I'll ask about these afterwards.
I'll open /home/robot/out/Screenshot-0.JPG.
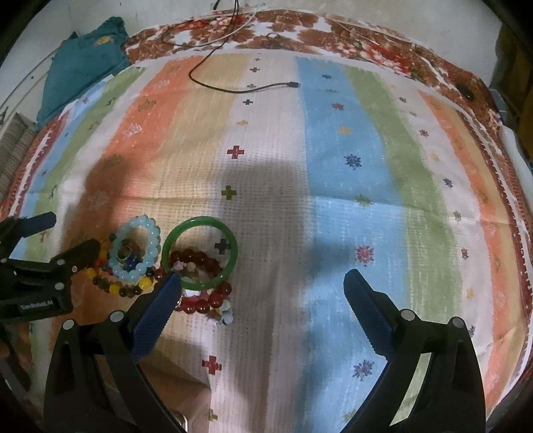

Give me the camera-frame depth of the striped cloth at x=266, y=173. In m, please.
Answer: 0.221 m
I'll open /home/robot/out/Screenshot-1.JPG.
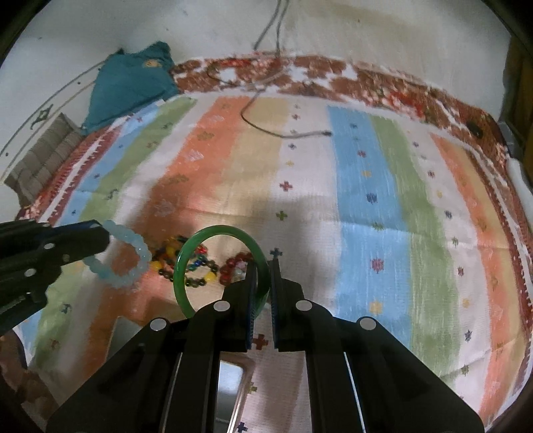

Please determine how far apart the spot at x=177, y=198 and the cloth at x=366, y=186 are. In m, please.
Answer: 0.321 m
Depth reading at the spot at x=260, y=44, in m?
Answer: 0.649 m
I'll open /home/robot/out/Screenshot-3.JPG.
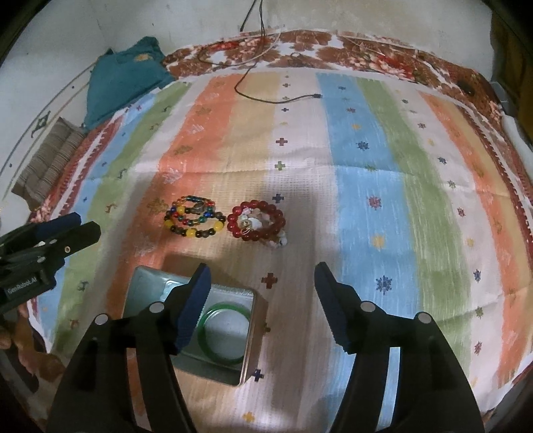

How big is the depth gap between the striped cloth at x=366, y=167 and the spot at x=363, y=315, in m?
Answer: 0.219 m
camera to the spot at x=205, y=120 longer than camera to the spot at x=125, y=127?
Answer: No
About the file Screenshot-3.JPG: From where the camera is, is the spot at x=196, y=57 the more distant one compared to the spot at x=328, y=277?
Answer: Yes
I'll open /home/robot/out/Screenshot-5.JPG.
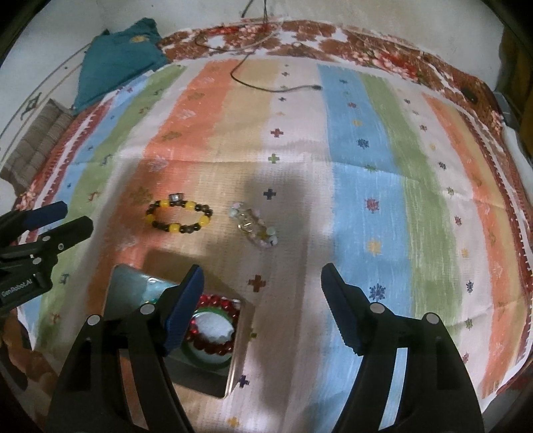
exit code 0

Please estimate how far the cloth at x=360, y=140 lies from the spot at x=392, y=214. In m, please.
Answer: 0.137 m
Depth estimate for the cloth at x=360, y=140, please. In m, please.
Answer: 0.299 m
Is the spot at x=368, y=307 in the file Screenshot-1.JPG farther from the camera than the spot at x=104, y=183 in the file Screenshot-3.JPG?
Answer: No
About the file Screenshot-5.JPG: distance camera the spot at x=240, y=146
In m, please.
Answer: 0.303 m
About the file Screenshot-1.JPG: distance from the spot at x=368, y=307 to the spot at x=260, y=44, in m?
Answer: 0.973 m
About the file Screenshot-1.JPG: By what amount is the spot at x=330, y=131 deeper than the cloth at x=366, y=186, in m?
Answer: 0.094 m
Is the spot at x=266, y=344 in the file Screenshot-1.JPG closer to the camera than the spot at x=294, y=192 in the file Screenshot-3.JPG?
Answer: Yes
